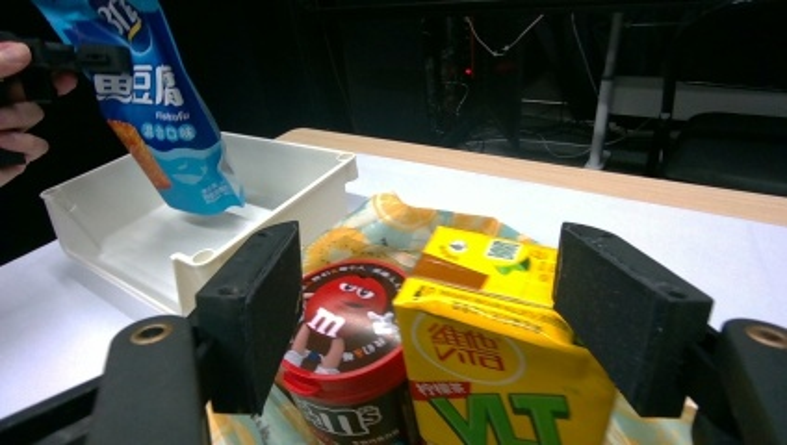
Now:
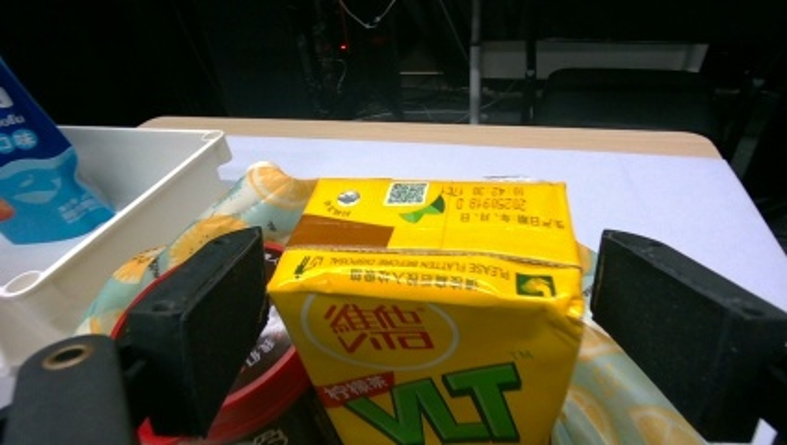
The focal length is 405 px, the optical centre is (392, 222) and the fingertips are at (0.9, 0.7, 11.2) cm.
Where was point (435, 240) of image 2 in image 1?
[518, 291]
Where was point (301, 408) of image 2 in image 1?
[393, 397]
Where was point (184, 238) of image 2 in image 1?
[318, 241]
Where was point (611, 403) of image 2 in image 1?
out of view
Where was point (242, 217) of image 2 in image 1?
[362, 231]
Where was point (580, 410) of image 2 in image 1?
out of view
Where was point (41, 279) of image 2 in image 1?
[214, 256]
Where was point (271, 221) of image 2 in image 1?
[385, 238]
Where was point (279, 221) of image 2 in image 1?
[391, 239]
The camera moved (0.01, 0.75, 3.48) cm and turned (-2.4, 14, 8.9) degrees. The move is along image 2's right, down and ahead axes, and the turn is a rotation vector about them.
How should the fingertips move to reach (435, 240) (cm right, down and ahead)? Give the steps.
Same point in image 1: (518, 291)
Lens distortion: small
With the camera's turn undone = (518, 291) rotated by (2.4, -14, -8.9) degrees = (422, 259)
Shift in y = 259 - 240 = 19 px
Pixels from centre = 259 - 222 = 37 px
Depth = (focal length * move down - pixels from centre * move ahead) / shift = (405 * 0.75 - 37 * 3.48) / 19 = (303.75 - 128.76) / 19 = 174.99 / 19 = 9.2 cm
Right of the camera = (x - centre x) * depth / focal length = (435 - 392) * 9.2 / 405 = 1.0 cm
Down from the camera = (y - centre y) * depth / focal length = (240 - 222) * 9.2 / 405 = 0.4 cm
Offset = (right, down, depth) - fingertips = (1.0, 0.4, 9.2) - (0.9, 0.7, 11.2) = (0.1, -0.3, -2.0) cm
Between the fingers? yes
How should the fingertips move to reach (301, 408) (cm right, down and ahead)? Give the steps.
Same point in image 1: (393, 397)
Lens distortion: small
With the camera's turn undone = (393, 397) rotated by (2.4, -14, -8.9) degrees = (320, 386)
Shift in y = 386 - 408 = -22 px
Pixels from centre = 386 - 222 = 164 px
Depth = (focal length * move down - pixels from centre * move ahead) / shift = (405 * 0.75 - 164 * 3.48) / (-22) = (303.75 - 570.72) / (-22) = -266.97 / (-22) = 12.1 cm
Right of the camera = (x - centre x) * depth / focal length = (301 - 392) * 12.1 / 405 = -2.7 cm
Down from the camera = (y - centre y) * depth / focal length = (408 - 222) * 12.1 / 405 = 5.6 cm
Offset = (right, down, depth) - fingertips = (-2.7, 5.6, 12.1) - (0.9, 0.7, 11.2) = (-3.6, 4.9, 0.9) cm
Between the fingers? no
